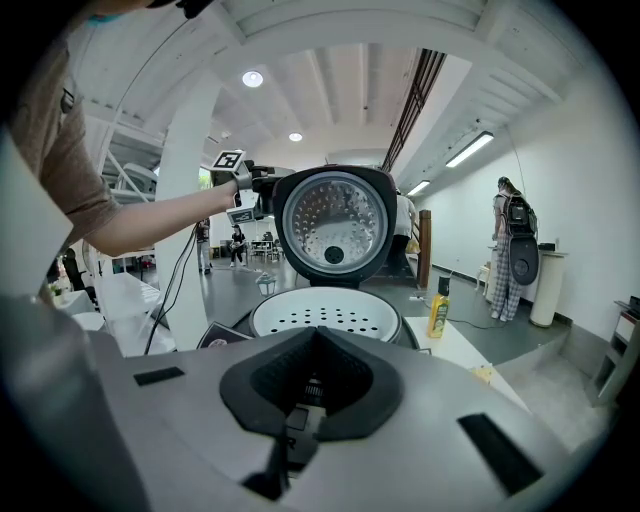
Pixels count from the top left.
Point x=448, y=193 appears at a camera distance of 2.9 m.
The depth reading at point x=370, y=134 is 5.8 m.
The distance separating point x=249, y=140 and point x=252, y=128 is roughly 0.9 m.
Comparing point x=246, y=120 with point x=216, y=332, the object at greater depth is point x=246, y=120.
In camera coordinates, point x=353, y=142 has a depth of 6.0 m.
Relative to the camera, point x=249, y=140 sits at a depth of 6.0 m.
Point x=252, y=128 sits 5.3 m from the camera.
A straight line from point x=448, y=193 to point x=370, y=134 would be 5.0 m long.
